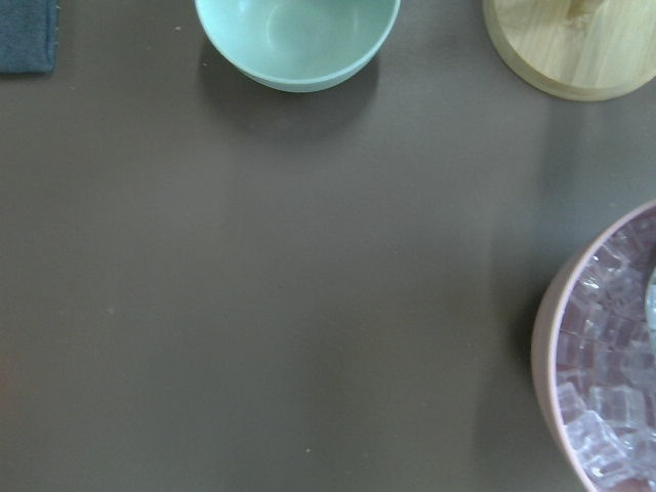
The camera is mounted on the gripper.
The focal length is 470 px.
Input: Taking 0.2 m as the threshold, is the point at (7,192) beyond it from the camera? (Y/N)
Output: Y
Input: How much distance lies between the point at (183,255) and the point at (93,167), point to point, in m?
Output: approx. 0.096 m
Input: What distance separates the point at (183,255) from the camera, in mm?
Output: approx. 348 mm
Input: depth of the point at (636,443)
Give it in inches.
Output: approx. 10.9 in
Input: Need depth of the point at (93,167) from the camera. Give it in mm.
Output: approx. 356 mm
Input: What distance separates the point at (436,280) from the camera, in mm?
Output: approx. 344 mm
